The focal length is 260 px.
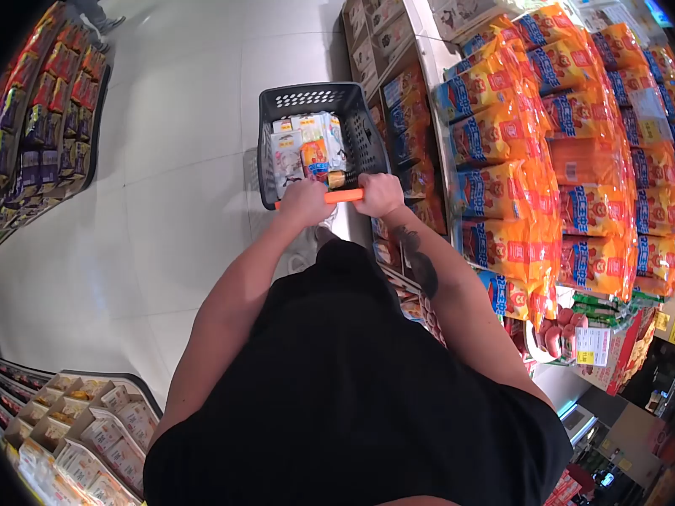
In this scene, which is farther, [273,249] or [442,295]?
[273,249]

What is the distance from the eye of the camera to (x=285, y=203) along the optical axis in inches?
19.03

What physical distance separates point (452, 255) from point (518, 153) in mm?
280

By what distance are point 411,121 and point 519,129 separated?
42.5cm

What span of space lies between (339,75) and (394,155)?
0.772 meters

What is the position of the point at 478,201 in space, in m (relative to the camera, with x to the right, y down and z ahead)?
(0.315, -0.119, 0.510)

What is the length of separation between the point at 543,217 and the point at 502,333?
33.8 cm

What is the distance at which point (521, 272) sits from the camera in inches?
16.95

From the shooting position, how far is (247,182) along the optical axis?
1.287 meters

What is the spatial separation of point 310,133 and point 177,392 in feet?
3.514

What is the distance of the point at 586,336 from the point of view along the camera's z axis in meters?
0.363

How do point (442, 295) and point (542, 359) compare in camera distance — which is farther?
point (542, 359)

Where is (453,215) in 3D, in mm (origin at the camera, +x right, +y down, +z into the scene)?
(291, -98, 604)

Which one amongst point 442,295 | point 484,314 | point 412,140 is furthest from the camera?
point 412,140

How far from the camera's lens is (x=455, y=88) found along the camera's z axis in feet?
1.581

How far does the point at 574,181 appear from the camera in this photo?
384 mm

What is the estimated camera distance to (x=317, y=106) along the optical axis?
0.997m

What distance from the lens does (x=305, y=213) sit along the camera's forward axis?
1.560ft

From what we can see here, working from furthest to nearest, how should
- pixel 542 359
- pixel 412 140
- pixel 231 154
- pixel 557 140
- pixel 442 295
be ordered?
pixel 231 154, pixel 412 140, pixel 542 359, pixel 557 140, pixel 442 295

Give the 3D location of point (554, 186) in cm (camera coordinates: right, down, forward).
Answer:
(49.5, -16.1, 42.4)

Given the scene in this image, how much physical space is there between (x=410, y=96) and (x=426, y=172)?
0.911 feet

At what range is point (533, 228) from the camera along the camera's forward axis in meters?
0.420

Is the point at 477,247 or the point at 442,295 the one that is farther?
the point at 477,247
